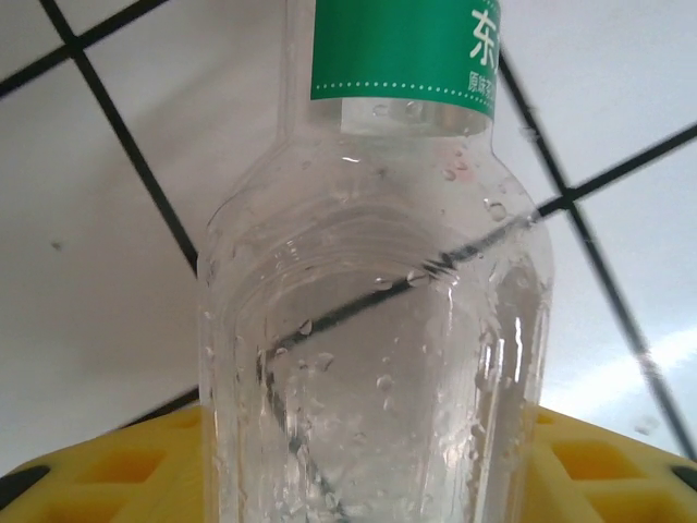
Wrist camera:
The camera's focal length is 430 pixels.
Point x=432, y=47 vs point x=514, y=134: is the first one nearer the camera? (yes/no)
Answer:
Yes.
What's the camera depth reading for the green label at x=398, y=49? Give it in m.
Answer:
About 0.085 m.
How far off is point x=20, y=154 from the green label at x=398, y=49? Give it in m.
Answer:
About 0.108 m.
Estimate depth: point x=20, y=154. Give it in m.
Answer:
About 0.119 m.
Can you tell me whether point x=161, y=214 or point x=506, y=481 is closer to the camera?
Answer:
Point x=506, y=481.
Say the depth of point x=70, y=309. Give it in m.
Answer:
About 0.123 m.
